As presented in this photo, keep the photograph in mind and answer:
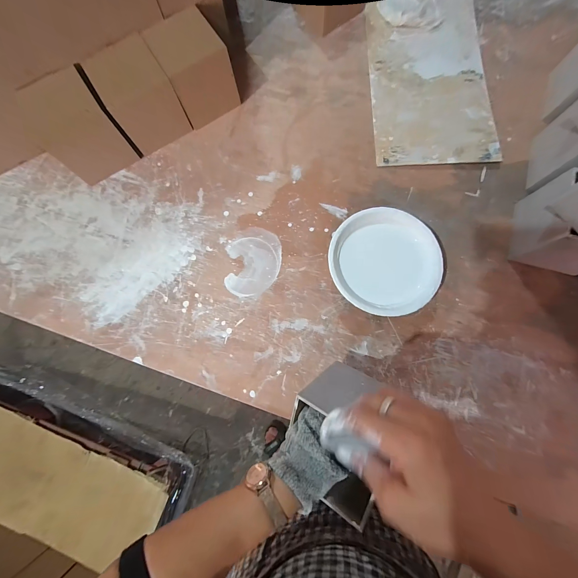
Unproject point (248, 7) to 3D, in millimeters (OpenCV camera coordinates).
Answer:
(-88, -617, 582)

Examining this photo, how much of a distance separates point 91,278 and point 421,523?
0.555 metres

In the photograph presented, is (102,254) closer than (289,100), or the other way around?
(102,254)

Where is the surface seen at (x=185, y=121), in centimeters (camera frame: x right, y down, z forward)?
(-19.5, -31.9, 50.7)

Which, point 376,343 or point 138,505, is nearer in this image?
point 376,343

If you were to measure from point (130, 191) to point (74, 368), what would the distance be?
1.009 meters

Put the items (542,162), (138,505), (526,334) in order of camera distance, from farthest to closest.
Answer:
(138,505)
(542,162)
(526,334)

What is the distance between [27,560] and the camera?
2.900ft

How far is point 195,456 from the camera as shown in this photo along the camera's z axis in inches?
42.24

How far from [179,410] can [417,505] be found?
1136 millimetres

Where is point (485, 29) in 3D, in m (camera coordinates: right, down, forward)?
(0.420, -0.553, 0.563)

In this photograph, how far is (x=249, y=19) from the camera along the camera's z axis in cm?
57.8

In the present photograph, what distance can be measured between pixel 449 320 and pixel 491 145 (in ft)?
1.152

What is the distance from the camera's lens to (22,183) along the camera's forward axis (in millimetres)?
513

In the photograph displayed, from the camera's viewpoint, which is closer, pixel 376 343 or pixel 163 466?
pixel 376 343

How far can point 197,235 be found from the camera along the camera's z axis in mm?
489

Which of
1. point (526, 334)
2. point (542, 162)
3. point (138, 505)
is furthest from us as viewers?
point (138, 505)

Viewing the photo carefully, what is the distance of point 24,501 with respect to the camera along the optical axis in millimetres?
973

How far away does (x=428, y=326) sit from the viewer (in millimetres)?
446

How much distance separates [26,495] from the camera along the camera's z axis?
0.974 metres

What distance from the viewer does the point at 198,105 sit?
0.496m

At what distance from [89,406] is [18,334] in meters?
0.460

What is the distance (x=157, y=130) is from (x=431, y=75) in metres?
0.549
